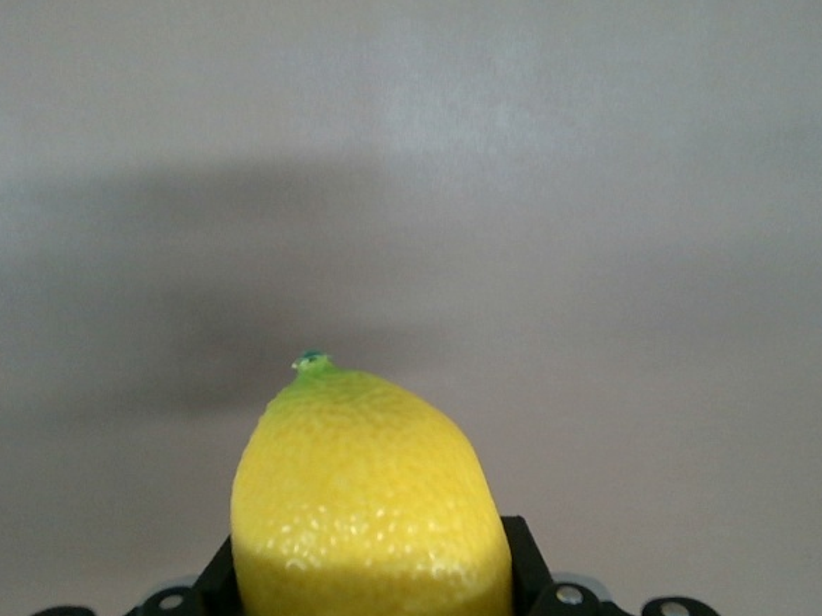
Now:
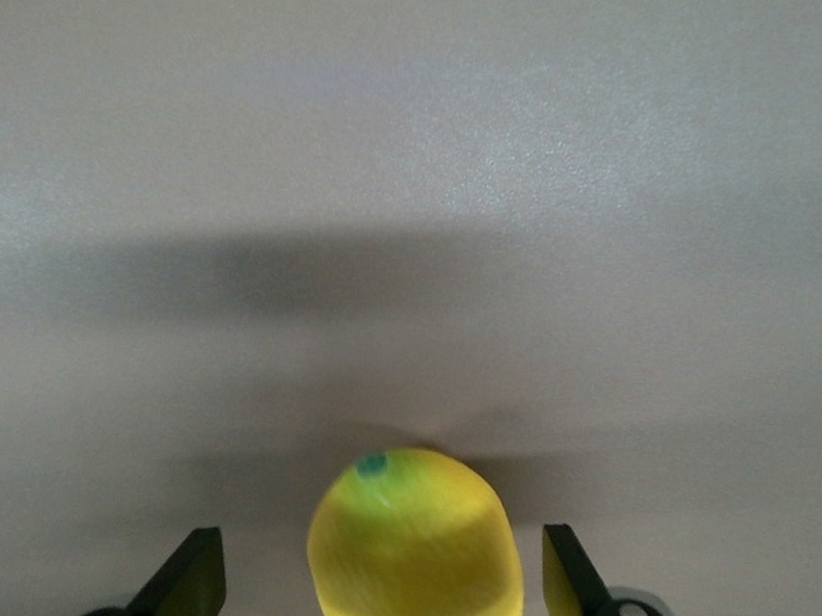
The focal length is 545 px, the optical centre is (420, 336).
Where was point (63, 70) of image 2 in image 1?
[201, 266]
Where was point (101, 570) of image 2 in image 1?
[217, 512]
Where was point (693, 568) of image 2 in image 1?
[523, 489]
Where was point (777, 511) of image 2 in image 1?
[561, 459]
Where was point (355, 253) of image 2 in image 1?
[352, 348]
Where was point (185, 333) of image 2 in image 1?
[265, 390]
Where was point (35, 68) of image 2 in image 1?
[186, 265]
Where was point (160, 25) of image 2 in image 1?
[252, 244]
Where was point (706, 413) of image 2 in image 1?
[525, 415]
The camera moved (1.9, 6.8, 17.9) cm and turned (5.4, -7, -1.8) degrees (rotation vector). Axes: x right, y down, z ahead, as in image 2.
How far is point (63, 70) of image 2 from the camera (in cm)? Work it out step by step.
In image 1: (201, 266)
Lens distortion: small
Without the rotation = (201, 266) rotated by (-5.4, 7, 1.8) degrees = (278, 314)
Shift in y = 314 - 70 = 244 px
Pixels from centre = 314 - 336 = -22 px
Depth = (focal length × move down - pixels from centre × move ahead) / shift = (545 × 6.8 - (-22) × 17.9) / 244 = (3706 - (-393.8)) / 244 = 4099.8 / 244 = 16.8 cm
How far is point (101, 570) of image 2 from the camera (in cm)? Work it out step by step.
In image 1: (217, 512)
Lens distortion: small
Without the rotation = (217, 512) rotated by (-5.4, 7, 1.8) degrees = (278, 557)
Shift in x = 278 - 101 = 177 px
Pixels from centre = 278 - 420 = -142 px
Depth = (focal length × move right - pixels from centre × move ahead) / shift = (545 × 1.9 - (-142) × 17.9) / 177 = (1035.5 - (-2541.8)) / 177 = 3577.3 / 177 = 20.2 cm
